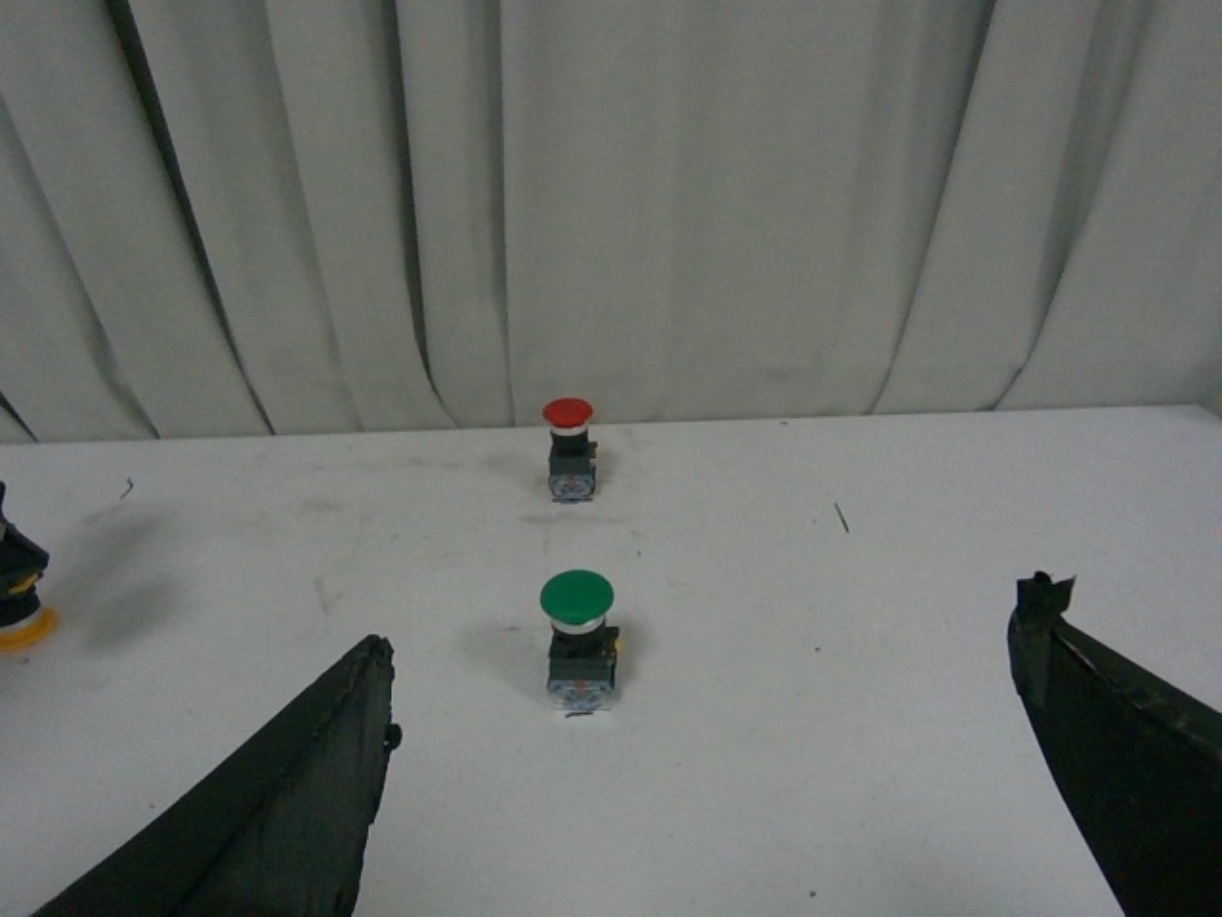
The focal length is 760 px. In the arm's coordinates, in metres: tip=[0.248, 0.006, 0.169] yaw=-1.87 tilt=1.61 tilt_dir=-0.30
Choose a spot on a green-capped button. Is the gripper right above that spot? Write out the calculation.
Green-capped button: at (575, 597)
Where the gripper would land: below the picture
Error right in the picture ≈ -0.033 m
Error up in the picture ≈ 0.238 m
Picture right, in the arm's axes = (cos(yaw), sin(yaw)) = (cos(-1.87), sin(-1.87)) = (-0.295, -0.956)
Picture up, in the arm's axes = (-sin(yaw), cos(yaw)) = (0.956, -0.295)
Move = error right × picture right + error up × picture up = -0.033 × (-0.295, -0.956) + 0.238 × (0.956, -0.295) = (0.237, -0.039) m
Target = tip + move = (0.248, 0.006) + (0.237, -0.039) = (0.485, -0.033) m
Length of the move = √(0.237² + (-0.039)²) = 0.240 m
Lined up (within 0.02 m)? 0.240 ≥ 0.02, so no
